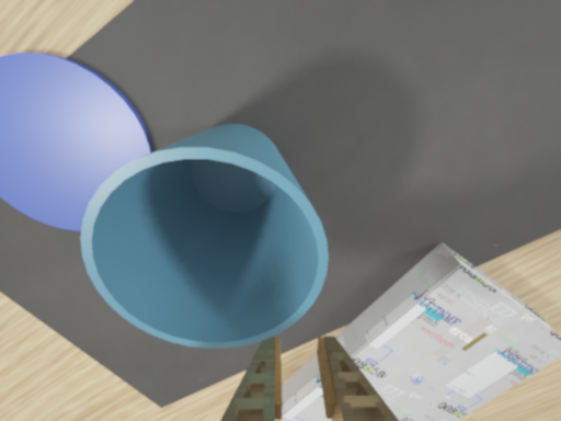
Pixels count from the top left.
front-most of the spot at pixel (99, 416), the book at (435, 344): The book at (435, 344)
front-most of the spot at pixel (251, 304), the cup at (206, 241): The spot at pixel (251, 304)
the coaster at (61, 136) range from camera: 15.3 cm
the spot at pixel (310, 166) ↔ the coaster at (61, 136) distance: 12.6 cm
the spot at pixel (236, 241) depth (from camera): 15.4 cm
lens-to-spot at pixel (259, 82) distance: 14.8 cm
